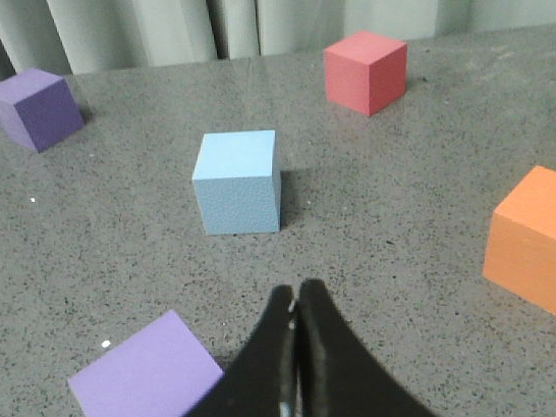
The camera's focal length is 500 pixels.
How far apart sideways are the gripper tips and the orange cube at (554, 230), and in what direction? Use centimeters. Round it. Reply in plain English.

Estimate: 15 centimetres to the right.

how far in front of the tool tip is the orange cube at (554, 230), along the approach
Use centimeters. Round it. Reply in plain English.

Something like 17 centimetres.

Could you tell me how far to the left or right the blue block at (237, 179) is from the fingers? Use centimeters. Round it. Reply in plain English.

That's 5 centimetres to the left.

does the gripper's pointing line pass within 2.5 centimetres of the textured red cube at (364, 63)
Yes or no?

No

